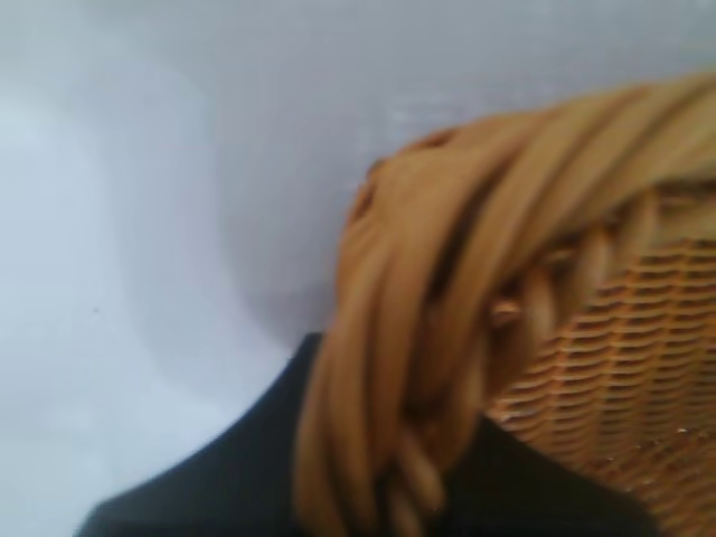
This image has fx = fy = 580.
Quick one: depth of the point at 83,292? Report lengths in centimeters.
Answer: 15.9
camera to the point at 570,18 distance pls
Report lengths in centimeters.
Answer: 16.7
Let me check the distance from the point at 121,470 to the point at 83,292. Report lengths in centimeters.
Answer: 6.7
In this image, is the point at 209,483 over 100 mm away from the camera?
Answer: No.
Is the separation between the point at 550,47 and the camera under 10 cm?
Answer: No.
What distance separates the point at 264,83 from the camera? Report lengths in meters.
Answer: 0.149
